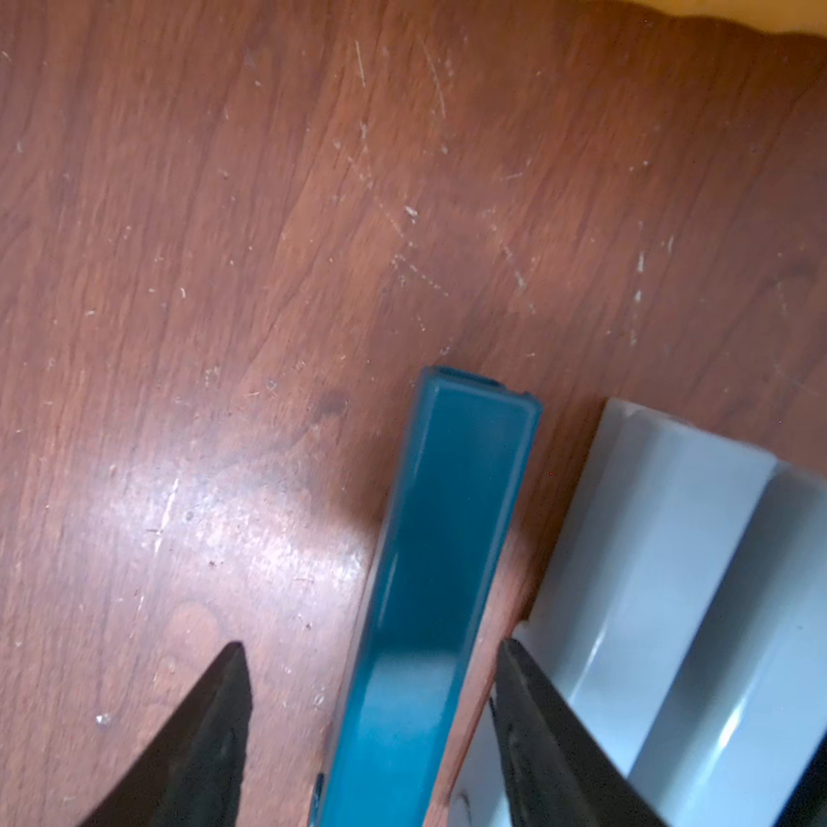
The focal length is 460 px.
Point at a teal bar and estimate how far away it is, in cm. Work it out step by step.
Location: (424, 573)
Endpoints: (370, 594), (479, 624)
Size in the image = √((479 − 370)² + (624 − 594)²) = 113 px
Real size ≈ 2.7 cm
Distance from the camera = focal length × real size ÷ size in the image = 460 × 2.7 ÷ 113 = 11.0 cm
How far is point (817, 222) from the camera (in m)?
0.13
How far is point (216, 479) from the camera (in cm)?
13.8
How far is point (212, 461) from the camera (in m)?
0.14
